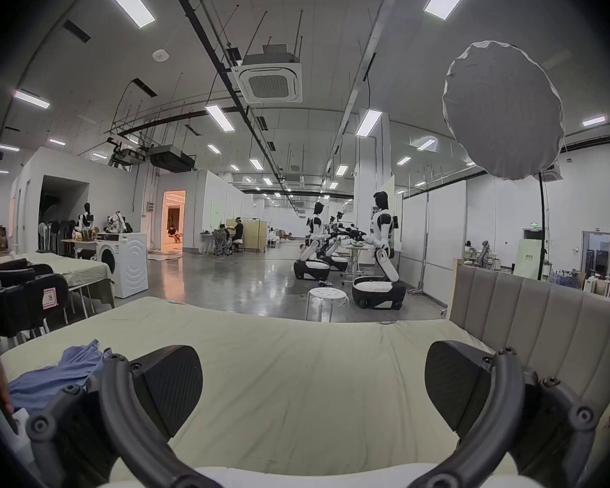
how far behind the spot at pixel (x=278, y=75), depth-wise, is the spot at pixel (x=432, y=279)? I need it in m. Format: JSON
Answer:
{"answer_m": 0.5}
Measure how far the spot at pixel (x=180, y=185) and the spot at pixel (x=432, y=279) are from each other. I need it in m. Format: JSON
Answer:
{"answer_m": 8.3}
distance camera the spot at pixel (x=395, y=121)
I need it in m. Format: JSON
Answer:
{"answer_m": 5.9}
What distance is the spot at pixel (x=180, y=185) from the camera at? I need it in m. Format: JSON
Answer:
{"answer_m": 6.6}
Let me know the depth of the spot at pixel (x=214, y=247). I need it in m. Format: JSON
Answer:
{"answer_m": 6.8}
